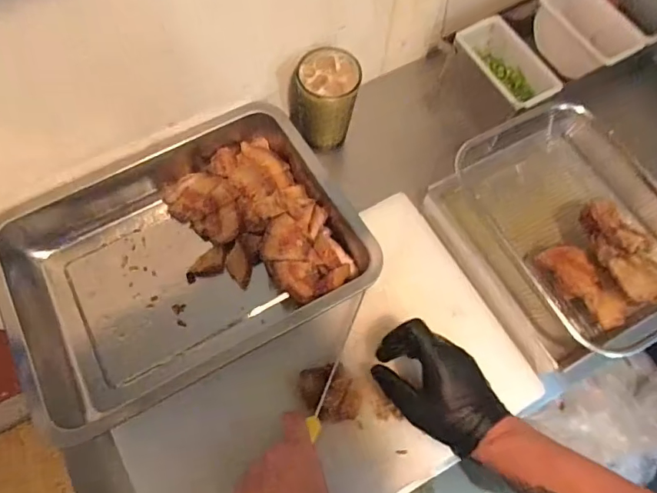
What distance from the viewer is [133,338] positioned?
543 mm

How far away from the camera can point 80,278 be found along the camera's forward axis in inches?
22.43

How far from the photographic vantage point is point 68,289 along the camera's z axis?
1.828ft

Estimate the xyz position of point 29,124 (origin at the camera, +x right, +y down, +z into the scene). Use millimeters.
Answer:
(-343, -139, 533)

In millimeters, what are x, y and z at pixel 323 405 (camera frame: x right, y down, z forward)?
(-5, 166, 497)

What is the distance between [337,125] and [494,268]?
0.269 metres

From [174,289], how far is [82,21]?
0.314 metres

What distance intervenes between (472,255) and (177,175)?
40.3cm

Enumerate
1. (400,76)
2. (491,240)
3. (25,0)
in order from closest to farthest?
(25,0)
(491,240)
(400,76)

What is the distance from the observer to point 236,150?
25.22 inches

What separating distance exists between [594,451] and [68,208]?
3.110 ft

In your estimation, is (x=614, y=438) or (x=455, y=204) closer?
(x=455, y=204)

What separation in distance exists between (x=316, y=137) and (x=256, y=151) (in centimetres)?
8.2

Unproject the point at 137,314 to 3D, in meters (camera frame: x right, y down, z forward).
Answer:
(-0.228, 0.081, 0.558)

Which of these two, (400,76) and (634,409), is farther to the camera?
(634,409)

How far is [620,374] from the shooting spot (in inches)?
38.71

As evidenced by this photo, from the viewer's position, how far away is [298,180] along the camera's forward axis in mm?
621

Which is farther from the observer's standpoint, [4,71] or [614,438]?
[614,438]

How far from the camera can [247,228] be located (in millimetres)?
585

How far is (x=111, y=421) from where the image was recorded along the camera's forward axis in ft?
1.609

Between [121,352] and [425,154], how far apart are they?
1.787ft

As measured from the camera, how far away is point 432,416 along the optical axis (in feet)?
1.596

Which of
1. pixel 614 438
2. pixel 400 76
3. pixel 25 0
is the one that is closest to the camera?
pixel 25 0
